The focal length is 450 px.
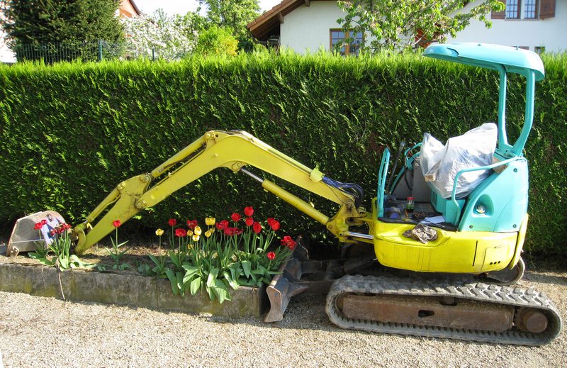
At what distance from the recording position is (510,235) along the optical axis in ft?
12.2

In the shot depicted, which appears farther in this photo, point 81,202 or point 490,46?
point 81,202

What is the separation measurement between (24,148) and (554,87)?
22.4ft

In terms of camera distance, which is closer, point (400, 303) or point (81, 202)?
point (400, 303)

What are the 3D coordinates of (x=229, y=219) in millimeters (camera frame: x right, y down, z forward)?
(-721, 477, 6062)

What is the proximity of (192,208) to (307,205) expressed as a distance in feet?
6.93

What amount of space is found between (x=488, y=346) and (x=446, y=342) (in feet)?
1.12

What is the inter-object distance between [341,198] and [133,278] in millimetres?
2241

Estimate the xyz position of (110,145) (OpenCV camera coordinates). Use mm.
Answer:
(-2337, -526, 6070)

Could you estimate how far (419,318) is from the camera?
4.00m

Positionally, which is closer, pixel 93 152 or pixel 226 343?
pixel 226 343

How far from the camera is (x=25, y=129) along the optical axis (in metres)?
6.29

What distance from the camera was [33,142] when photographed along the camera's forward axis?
627 cm

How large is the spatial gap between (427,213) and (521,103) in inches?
83.9

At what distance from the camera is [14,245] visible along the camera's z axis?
5258 millimetres

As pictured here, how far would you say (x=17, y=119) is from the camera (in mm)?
6289

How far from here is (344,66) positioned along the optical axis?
541 cm

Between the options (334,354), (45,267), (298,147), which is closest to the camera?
(334,354)

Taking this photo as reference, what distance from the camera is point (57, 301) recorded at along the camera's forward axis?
469 centimetres

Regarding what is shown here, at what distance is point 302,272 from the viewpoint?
5.01m

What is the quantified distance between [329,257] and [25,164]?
4.46m

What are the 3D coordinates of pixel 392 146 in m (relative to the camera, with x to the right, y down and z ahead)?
(1.32, -0.46, 5.48)

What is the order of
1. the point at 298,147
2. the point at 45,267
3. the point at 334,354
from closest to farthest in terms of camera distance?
1. the point at 334,354
2. the point at 45,267
3. the point at 298,147
